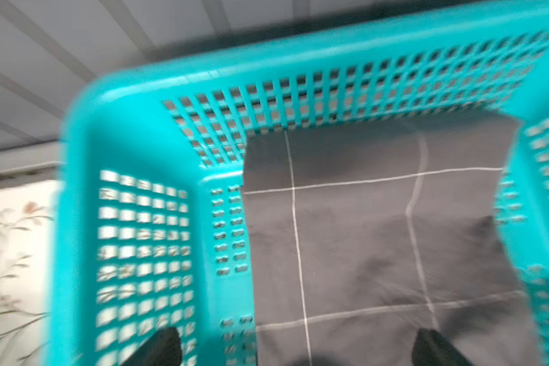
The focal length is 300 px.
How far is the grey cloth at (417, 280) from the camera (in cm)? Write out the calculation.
Physical size ≈ 17.6 cm
Edge pixels: (255, 294), (514, 272)
Apparent size = √((514 − 255)² + (294 − 272)²) = 260 px
Distance = focal length × physical size ÷ apparent size = 300 × 17.6 ÷ 260 = 20.3 cm
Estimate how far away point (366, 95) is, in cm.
20.0
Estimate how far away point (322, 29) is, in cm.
19.0
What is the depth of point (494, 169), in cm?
20.9
